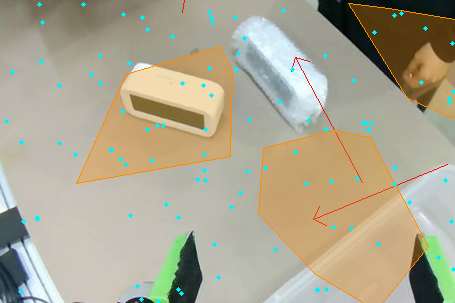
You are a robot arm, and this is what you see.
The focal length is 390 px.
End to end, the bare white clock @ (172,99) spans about 140 mm.
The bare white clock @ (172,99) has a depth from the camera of 488 mm.
